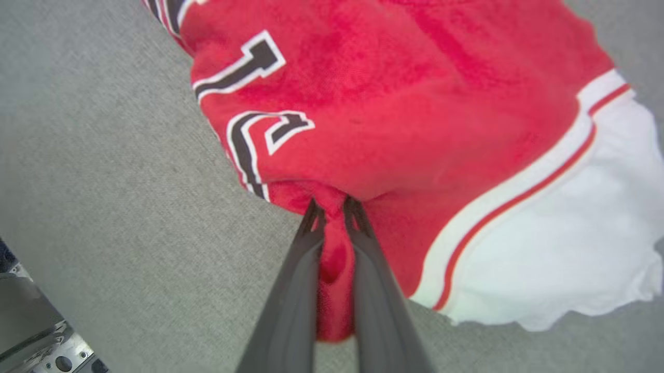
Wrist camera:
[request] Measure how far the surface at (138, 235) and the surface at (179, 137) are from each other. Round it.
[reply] They're about 0.06 m apart.
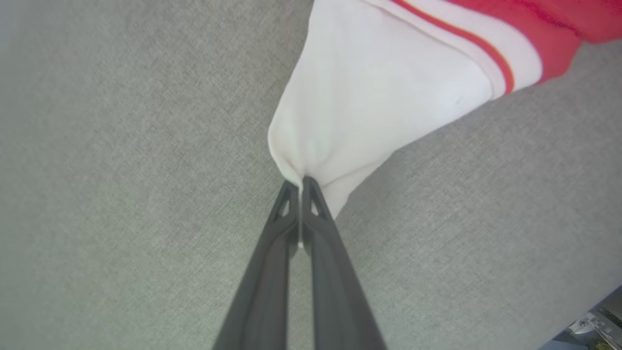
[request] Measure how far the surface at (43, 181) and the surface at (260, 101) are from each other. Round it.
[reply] They're about 0.20 m apart.
